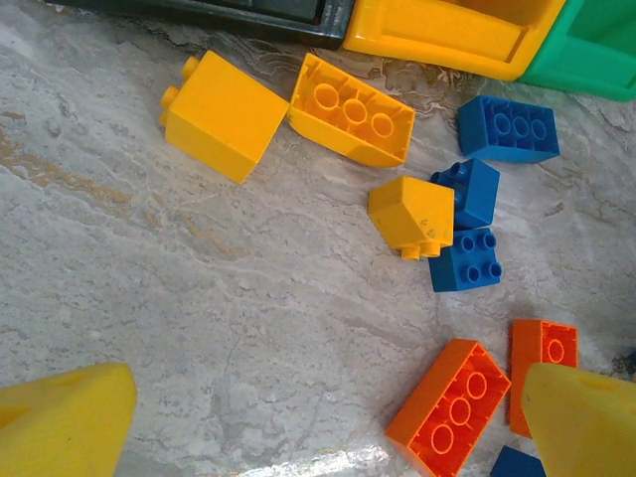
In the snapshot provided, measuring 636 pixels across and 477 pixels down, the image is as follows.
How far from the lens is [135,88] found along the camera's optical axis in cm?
17.0

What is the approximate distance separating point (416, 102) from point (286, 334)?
0.513 ft

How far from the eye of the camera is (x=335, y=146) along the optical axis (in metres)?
0.196

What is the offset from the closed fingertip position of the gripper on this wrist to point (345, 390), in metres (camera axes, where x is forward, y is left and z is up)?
(0.095, -0.010, -0.038)

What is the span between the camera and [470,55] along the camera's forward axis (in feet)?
0.692

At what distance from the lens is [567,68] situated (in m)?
0.240

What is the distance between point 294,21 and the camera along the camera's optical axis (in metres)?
0.170

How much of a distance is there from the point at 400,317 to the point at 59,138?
176 mm

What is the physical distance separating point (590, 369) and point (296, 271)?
0.724 feet

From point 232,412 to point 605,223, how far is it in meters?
0.298

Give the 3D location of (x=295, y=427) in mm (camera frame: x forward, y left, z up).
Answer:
(175, 12, -85)

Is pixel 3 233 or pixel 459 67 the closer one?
pixel 3 233

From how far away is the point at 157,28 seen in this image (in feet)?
0.583

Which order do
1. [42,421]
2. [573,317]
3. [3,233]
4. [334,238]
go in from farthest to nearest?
[573,317] > [334,238] > [3,233] > [42,421]

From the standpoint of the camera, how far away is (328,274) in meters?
0.194

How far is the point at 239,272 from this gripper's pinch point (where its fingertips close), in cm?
9.4

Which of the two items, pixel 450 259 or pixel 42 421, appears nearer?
pixel 42 421

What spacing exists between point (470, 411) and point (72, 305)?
0.601 ft

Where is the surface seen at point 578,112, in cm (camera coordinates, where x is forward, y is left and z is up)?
(30.3, -20.1, 9.9)

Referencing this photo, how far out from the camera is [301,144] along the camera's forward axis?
0.199 meters

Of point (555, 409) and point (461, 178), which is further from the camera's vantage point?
point (461, 178)

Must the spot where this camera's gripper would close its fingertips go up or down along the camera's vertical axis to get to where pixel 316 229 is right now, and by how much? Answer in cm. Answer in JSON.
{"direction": "up", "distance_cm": 4.0}

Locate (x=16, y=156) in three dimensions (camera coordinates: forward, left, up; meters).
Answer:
(0.148, 0.118, 0.032)

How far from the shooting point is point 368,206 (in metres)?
0.209

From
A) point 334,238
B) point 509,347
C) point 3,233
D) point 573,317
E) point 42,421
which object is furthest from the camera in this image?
point 573,317

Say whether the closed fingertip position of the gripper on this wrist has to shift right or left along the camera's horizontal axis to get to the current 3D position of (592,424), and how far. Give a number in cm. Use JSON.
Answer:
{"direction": "right", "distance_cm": 4.8}

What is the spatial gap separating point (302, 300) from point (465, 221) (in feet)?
0.312
